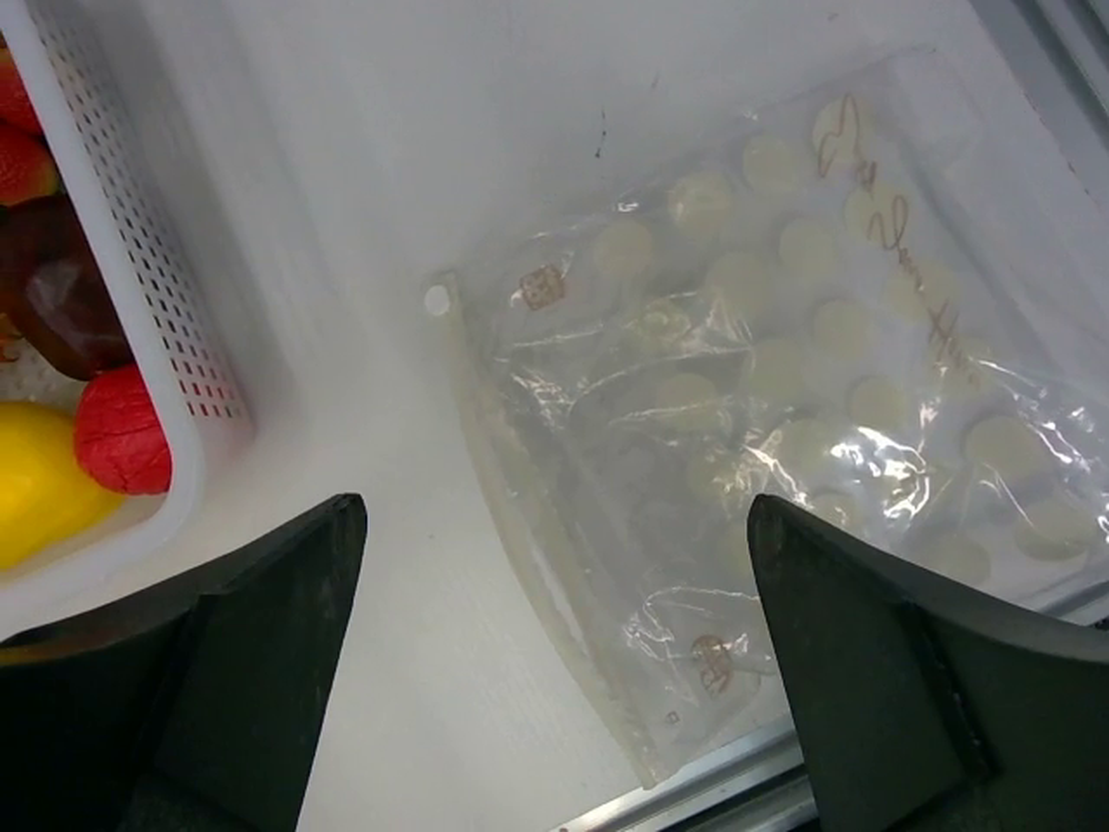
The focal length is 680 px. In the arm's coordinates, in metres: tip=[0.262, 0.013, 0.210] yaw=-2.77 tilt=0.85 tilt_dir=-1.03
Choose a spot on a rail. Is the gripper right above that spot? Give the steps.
Rail: pixel (728, 789)
Spot straight below the gripper: (631, 447)
Error right in the image ≈ 0.051 m
Error up in the image ≈ -0.181 m
Image right, in the arm's axes = (cos(yaw), sin(yaw)) = (cos(-2.77), sin(-2.77)) = (-0.932, -0.363)
Image up, in the arm's axes = (-sin(yaw), cos(yaw)) = (0.363, -0.932)
Move = error right · image right + error up · image up = 0.051 · (-0.932, -0.363) + (-0.181) · (0.363, -0.932) = (-0.113, 0.150) m
Target = tip + move = (0.262, 0.013) + (-0.113, 0.150) = (0.149, 0.163) m
Length of the move = √((-0.113)² + 0.150²) = 0.188 m
Lined up (within 0.02 m)? 0.188 ≥ 0.02, so no
